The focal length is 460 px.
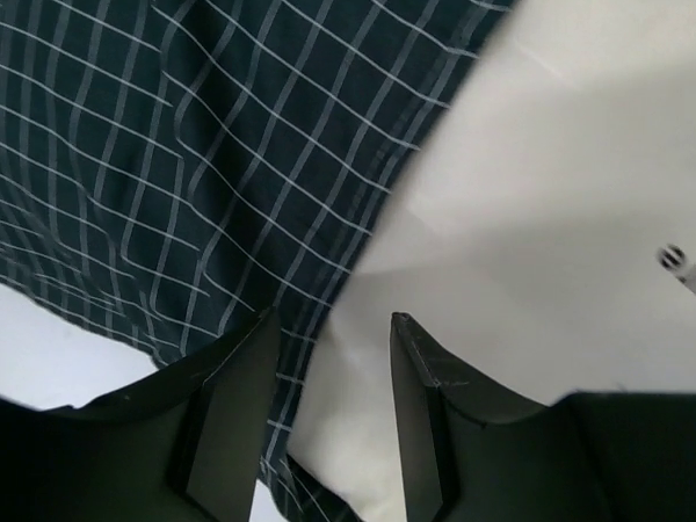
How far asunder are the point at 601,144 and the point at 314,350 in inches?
5.21

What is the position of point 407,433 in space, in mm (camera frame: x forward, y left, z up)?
(103, -14, -39)

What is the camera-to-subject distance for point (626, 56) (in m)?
0.143

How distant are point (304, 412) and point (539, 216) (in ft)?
0.411

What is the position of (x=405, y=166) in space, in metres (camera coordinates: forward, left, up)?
(0.170, -0.021, 0.035)

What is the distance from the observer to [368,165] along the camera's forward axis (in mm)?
173

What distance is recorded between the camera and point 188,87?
0.573ft

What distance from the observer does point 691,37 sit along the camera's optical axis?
0.447 ft

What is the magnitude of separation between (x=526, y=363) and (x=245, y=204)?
4.89 inches

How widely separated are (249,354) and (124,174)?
12.4cm

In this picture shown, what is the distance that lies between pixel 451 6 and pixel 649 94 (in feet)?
0.229

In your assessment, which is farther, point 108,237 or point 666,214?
point 108,237

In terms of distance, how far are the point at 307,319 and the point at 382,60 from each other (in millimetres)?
104

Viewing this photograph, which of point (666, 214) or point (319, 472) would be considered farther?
point (319, 472)

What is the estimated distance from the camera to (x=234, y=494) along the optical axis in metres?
0.097

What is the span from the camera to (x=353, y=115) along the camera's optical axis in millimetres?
170

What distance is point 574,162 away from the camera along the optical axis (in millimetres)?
155

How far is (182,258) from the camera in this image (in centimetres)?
19.6

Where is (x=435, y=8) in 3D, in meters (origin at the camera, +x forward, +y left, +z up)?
(0.156, -0.030, 0.087)

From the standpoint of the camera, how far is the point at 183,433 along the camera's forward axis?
0.068 m
